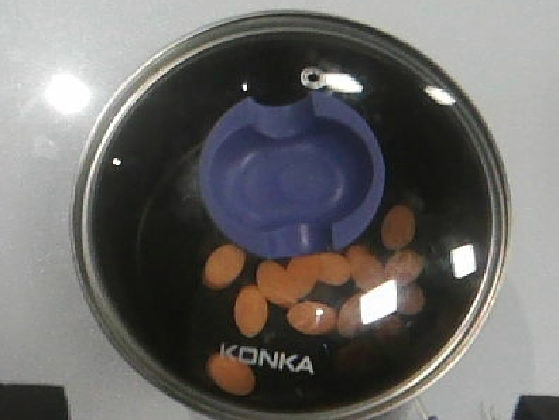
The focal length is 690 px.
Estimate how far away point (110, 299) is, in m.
0.267
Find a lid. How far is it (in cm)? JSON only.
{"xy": [290, 225], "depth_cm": 22.3}
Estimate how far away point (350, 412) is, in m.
0.257
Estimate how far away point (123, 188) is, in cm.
28.0
